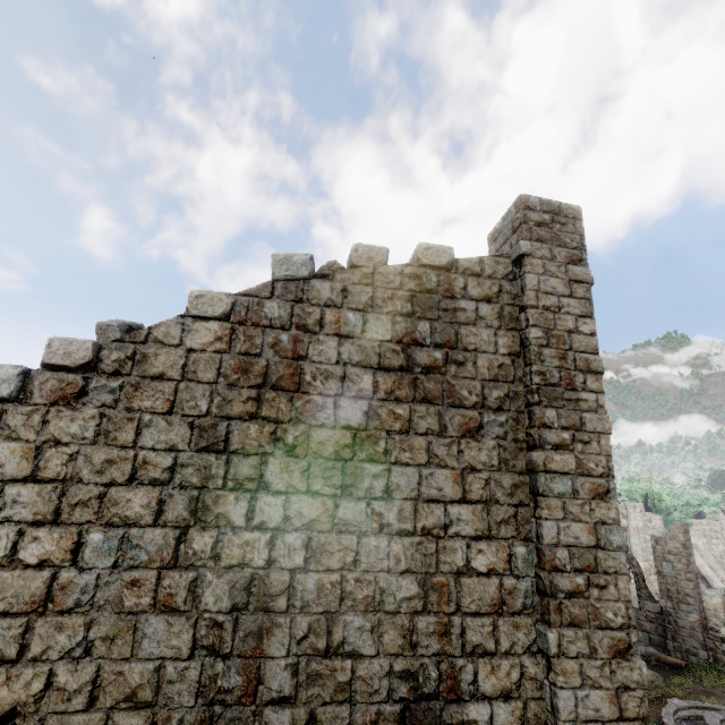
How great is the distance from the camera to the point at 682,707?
11578 millimetres

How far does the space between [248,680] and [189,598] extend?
3.88 ft

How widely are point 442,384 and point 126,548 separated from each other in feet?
15.8

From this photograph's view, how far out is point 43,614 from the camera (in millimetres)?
4168

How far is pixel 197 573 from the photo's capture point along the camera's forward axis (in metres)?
4.56

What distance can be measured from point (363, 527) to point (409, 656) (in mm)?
1662

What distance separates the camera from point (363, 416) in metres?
5.46

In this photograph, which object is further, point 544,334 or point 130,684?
point 544,334

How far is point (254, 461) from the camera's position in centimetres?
504

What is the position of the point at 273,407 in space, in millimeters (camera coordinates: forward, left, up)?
(5281, 1296, -652)

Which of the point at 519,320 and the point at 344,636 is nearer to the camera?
the point at 344,636

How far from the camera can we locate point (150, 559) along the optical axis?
4.51 metres

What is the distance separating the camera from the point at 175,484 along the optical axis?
15.7ft

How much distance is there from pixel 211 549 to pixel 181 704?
161 cm

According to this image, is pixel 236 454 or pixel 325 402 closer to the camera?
pixel 236 454

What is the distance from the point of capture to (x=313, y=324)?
572 centimetres

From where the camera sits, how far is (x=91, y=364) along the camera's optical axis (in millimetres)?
4961

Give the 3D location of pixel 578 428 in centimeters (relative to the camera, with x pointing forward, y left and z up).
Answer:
(570, -339, -104)

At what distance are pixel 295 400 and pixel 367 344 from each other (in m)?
1.43

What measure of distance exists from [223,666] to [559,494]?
4.96 m

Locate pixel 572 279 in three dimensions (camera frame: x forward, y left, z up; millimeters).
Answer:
(6426, -3725, 1476)

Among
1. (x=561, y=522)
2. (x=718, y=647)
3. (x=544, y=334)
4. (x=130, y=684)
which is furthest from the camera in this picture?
(x=718, y=647)

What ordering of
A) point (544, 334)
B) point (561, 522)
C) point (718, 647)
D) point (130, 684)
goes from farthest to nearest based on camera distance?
point (718, 647), point (544, 334), point (561, 522), point (130, 684)
